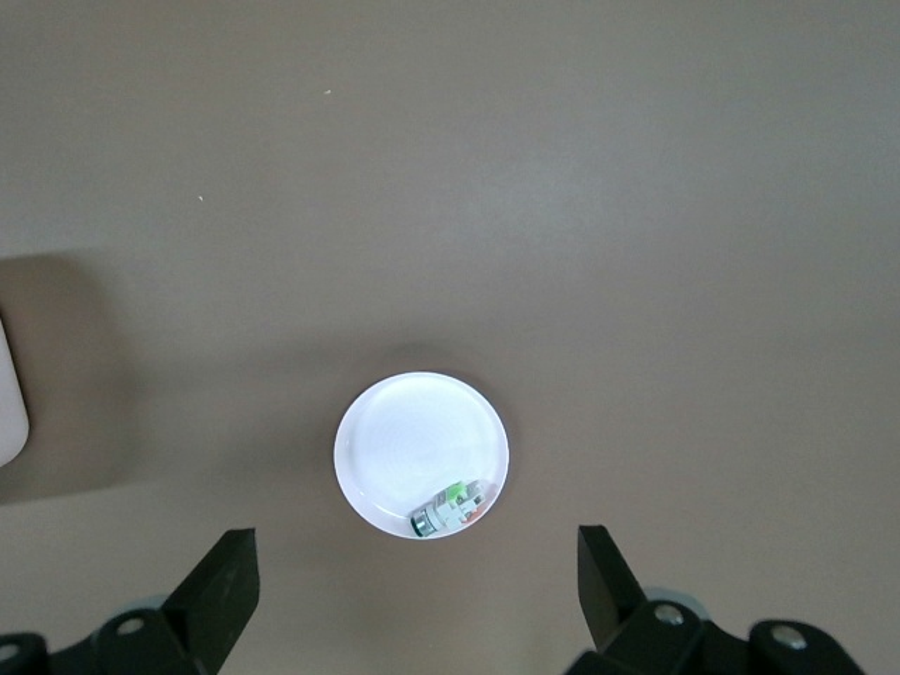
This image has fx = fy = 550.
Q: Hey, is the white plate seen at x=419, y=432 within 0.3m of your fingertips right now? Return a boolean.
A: false
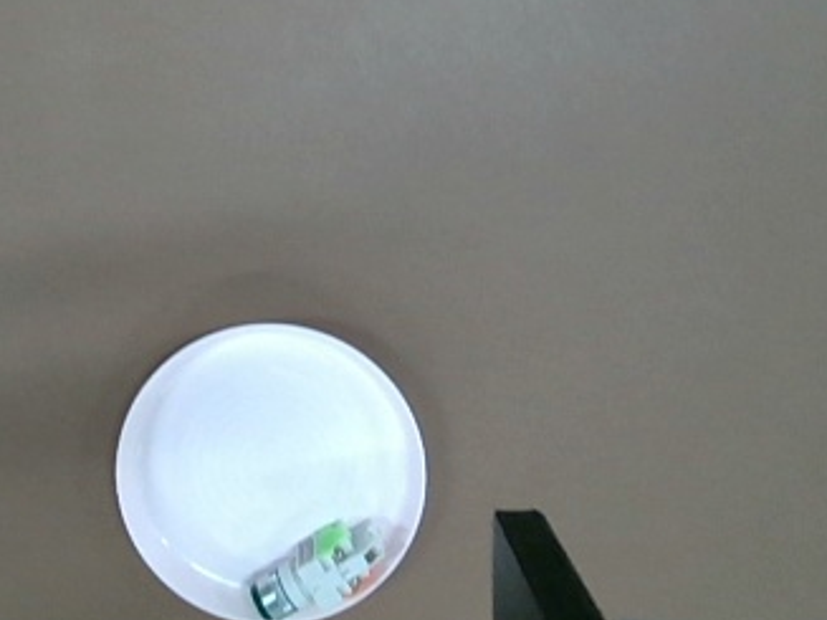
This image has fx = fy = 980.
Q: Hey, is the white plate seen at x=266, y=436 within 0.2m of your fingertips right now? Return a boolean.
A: false
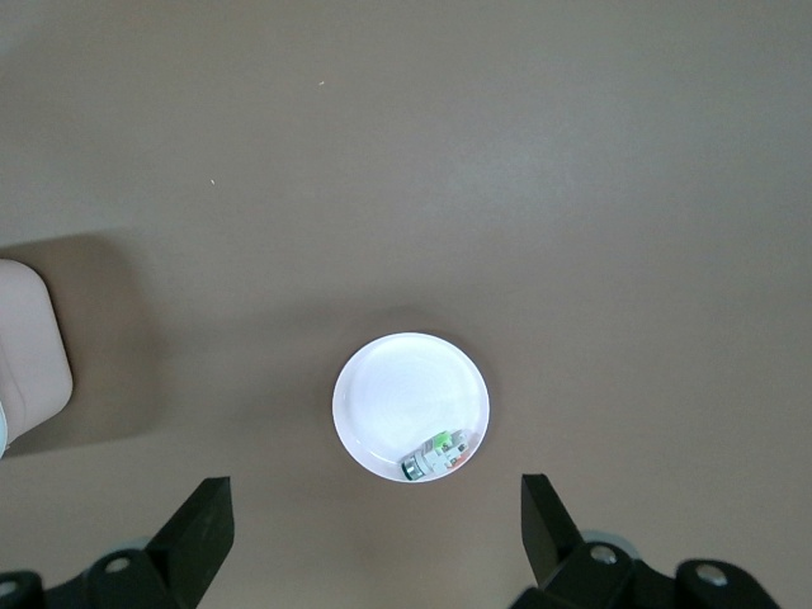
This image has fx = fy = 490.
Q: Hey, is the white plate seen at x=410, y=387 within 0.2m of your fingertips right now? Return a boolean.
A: false
